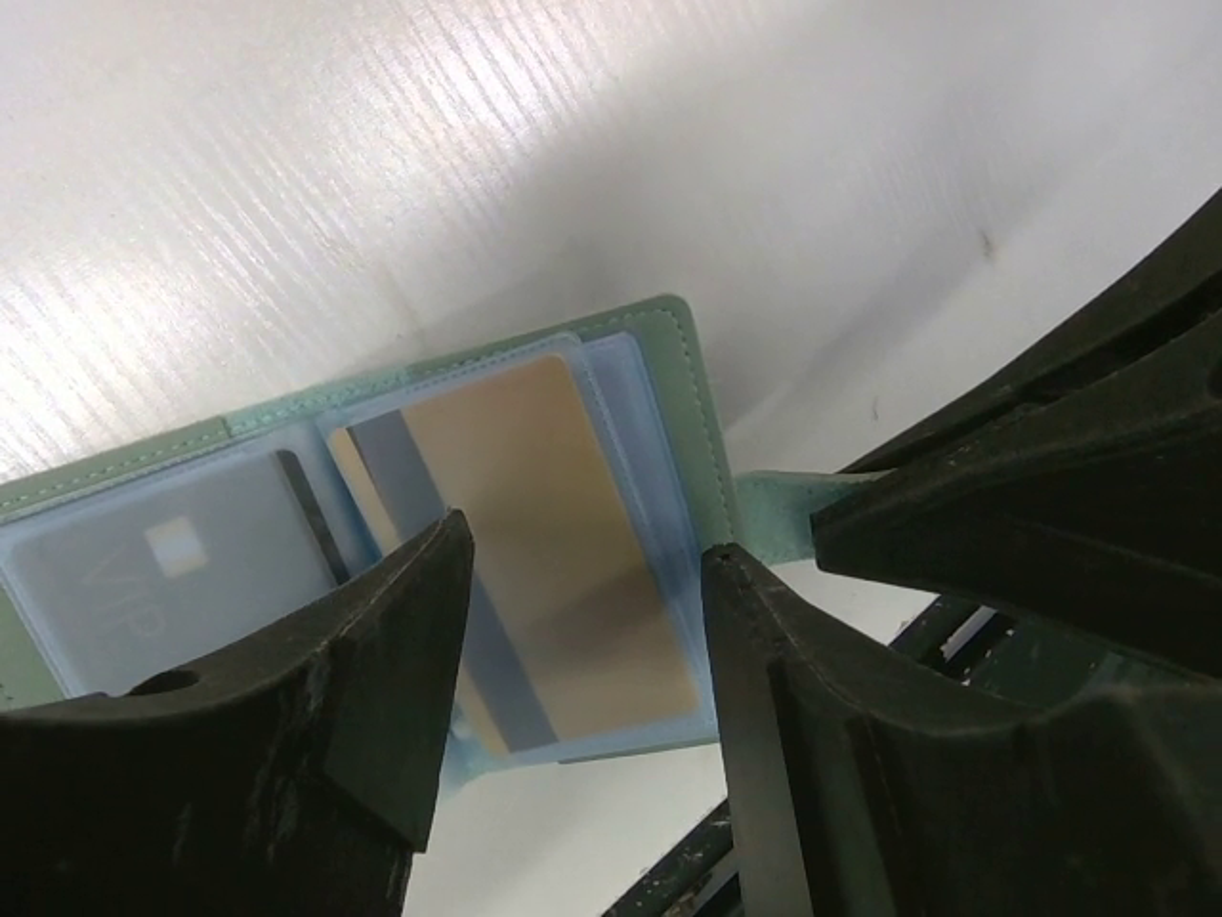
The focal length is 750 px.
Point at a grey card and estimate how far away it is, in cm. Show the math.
Location: (172, 553)
Edges: (30, 626), (313, 498)
Span in pixels = √((313 - 30)² + (626 - 498)²) = 311 px
True span ≈ 5.9 cm
Depth = focal length · true span / span in pixels = 750 · 5.9 / 311 = 14.2 cm
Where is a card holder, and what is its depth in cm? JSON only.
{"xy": [657, 384], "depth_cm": 14.6}
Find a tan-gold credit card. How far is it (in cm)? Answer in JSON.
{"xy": [547, 535], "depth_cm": 15.5}
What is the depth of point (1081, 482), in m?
0.11
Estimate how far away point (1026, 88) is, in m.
0.22
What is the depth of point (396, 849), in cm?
10.4
